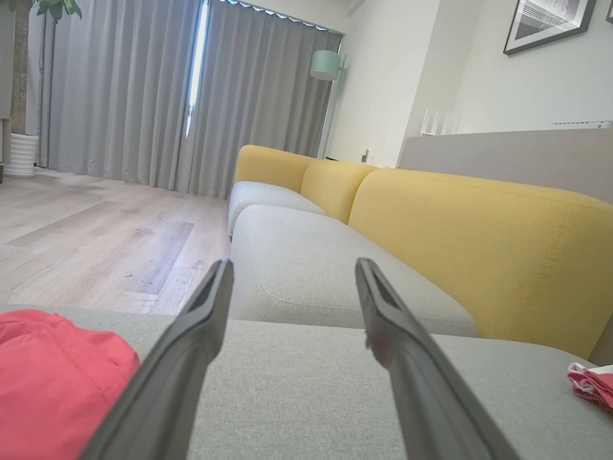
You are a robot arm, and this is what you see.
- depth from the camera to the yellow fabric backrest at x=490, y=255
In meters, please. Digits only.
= 0.83
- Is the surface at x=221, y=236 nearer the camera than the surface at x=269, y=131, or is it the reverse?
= surface at x=221, y=236
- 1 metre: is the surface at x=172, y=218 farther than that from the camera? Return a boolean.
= True
